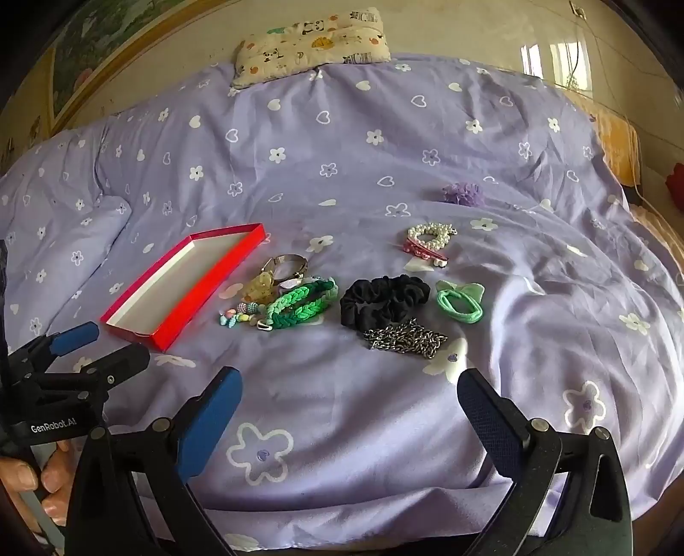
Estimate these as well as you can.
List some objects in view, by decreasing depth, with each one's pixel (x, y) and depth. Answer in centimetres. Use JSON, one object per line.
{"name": "purple fluffy scrunchie", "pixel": [464, 194], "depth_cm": 40.0}
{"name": "white pearl bracelet", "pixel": [442, 232], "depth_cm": 33.3}
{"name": "red open box", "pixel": [153, 311], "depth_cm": 33.1}
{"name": "colorful beaded bracelet", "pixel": [243, 312], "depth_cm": 27.7}
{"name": "green braided bracelet", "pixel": [275, 318], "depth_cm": 24.2}
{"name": "black fabric scrunchie", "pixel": [377, 303], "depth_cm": 23.8}
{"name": "silver metal chain", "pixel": [409, 336], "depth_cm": 21.2}
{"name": "green hair tie", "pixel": [471, 294], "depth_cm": 21.0}

